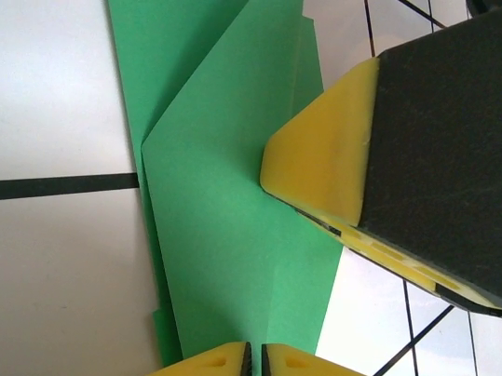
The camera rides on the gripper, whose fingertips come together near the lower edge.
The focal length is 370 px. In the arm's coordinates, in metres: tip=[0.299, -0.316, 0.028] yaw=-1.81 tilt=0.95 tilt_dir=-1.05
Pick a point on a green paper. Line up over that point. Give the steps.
Green paper: at (250, 265)
Going straight down, the gripper lands at: (208, 348)
Gap right in the picture ≈ 0.002 m
Gap up in the picture ≈ 0.023 m
Picture right, in the arm's axes = (cos(yaw), sin(yaw)) = (cos(-1.81), sin(-1.81)) = (-0.237, -0.972)
Picture up, in the arm's axes = (-sin(yaw), cos(yaw)) = (0.972, -0.237)
Move = gap right × picture right + gap up × picture up = 0.002 × (-0.237, -0.972) + 0.023 × (0.972, -0.237) = (0.022, -0.007) m
Target = tip + move = (0.299, -0.316) + (0.022, -0.007) = (0.321, -0.323) m
Length of the move = √(0.022² + (-0.007)²) = 0.023 m
Lined up before moving (within 0.02 m)? 0.023 ≥ 0.02, so no
